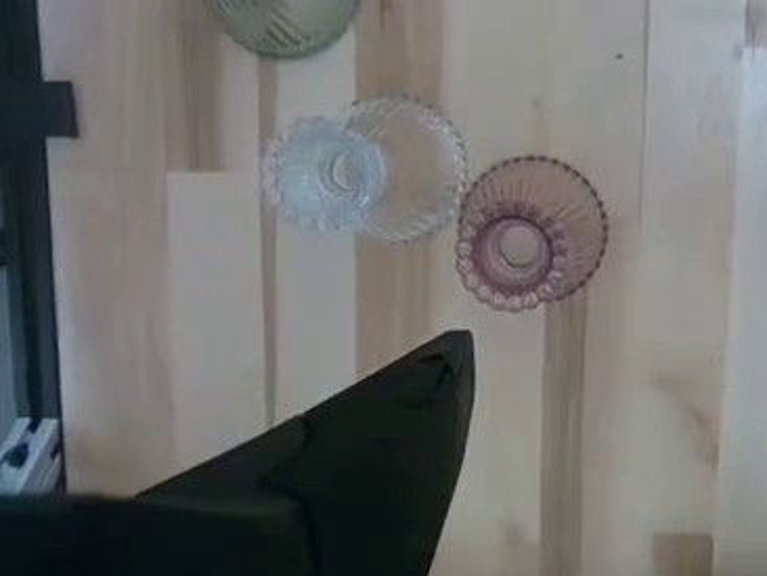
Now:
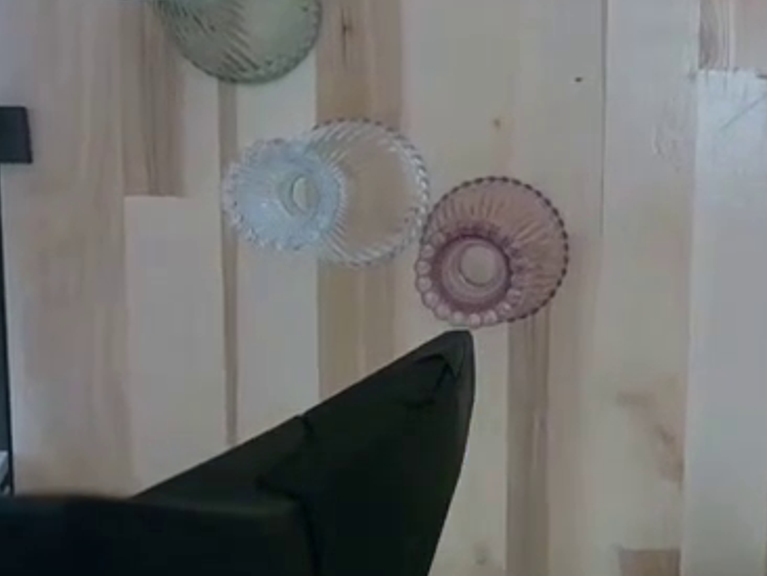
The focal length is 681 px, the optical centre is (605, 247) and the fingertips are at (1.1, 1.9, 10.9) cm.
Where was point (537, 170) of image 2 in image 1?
[576, 150]
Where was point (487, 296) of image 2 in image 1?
[527, 278]
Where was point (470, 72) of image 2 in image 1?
[510, 49]
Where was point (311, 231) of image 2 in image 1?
[351, 210]
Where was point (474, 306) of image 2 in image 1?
[515, 288]
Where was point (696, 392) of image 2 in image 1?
[734, 378]
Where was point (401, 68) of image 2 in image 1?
[440, 44]
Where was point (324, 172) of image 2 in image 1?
[364, 150]
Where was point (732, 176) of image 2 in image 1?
out of view
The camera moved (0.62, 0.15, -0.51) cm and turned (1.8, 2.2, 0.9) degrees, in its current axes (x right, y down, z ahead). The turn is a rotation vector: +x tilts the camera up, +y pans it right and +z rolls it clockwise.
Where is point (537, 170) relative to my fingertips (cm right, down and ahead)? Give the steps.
Match in image 1: (576, 150)
Lens distortion: small
Without the rotation = (576, 150) rotated by (-1.8, -2.2, -0.9) degrees = (549, 172)
Shift in x = 549 - 537 = 12 px
Pixels from centre = 549 - 605 = -56 px
Depth = (focal length * move right - pixels from centre * move ahead) / shift = (681 * 0.62 - (-56) * (-0.51)) / 12 = (422.22 - 28.56) / 12 = 393.66 / 12 = 32.8 cm
Right of the camera = (x - centre x) * depth / focal length = (537 - 605) * 32.8 / 681 = -3.3 cm
Down from the camera = (y - centre y) * depth / focal length = (170 - 247) * 32.8 / 681 = -3.7 cm
From the fingertips = (right, down, depth) - fingertips = (-3.3, -3.7, 32.8) - (1.1, 1.9, 10.9) = (-4.4, -5.6, 21.9) cm
Would closing now pinch that exact spot? no
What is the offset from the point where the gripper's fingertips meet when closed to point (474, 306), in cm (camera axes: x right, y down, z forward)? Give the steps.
Match in image 1: (515, 288)
Lens distortion: small
Without the rotation = (515, 288) rotated by (-1.8, -2.2, -0.9) degrees = (489, 311)
Shift in x = 489 - 474 = 15 px
Pixels from centre = 489 - 605 = -116 px
Depth = (focal length * move right - pixels from centre * move ahead) / shift = (681 * 0.62 - (-116) * (-0.51)) / 15 = (422.22 - 59.16) / 15 = 363.06 / 15 = 24.2 cm
Right of the camera = (x - centre x) * depth / focal length = (474 - 605) * 24.2 / 681 = -4.7 cm
Down from the camera = (y - centre y) * depth / focal length = (306 - 247) * 24.2 / 681 = 2.1 cm
From the fingertips = (right, down, depth) - fingertips = (-4.7, 2.1, 24.2) - (1.1, 1.9, 10.9) = (-5.8, 0.2, 13.3) cm
Would closing now pinch that exact spot? no
